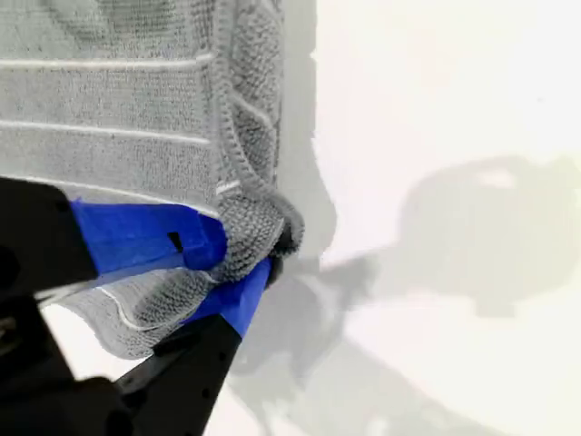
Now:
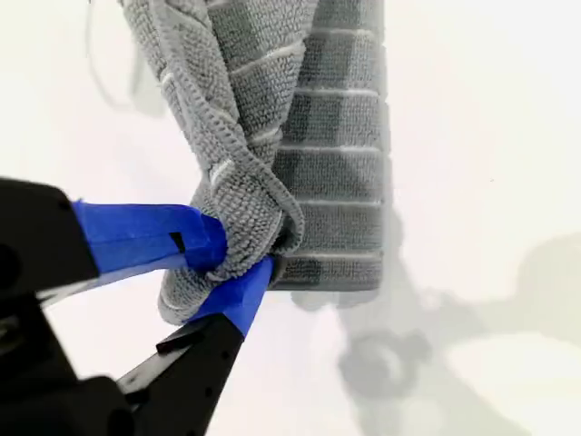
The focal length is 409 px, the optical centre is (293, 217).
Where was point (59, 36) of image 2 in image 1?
out of view
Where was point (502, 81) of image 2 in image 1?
out of view
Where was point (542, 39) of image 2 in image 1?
out of view
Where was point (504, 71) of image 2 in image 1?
out of view
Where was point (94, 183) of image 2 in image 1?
out of view
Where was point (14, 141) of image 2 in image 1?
out of view
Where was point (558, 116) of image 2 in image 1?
out of view
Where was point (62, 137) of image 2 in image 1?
out of view
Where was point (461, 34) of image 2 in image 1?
out of view
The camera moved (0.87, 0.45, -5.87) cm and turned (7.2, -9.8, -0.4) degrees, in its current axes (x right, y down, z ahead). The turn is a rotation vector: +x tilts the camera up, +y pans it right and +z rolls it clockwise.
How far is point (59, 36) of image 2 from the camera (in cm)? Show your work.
In image 1: out of view, so can't triangulate
Depth: about 25.3 cm
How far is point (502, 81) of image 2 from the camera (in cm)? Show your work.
In image 1: out of view, so can't triangulate
Depth: about 16.4 cm
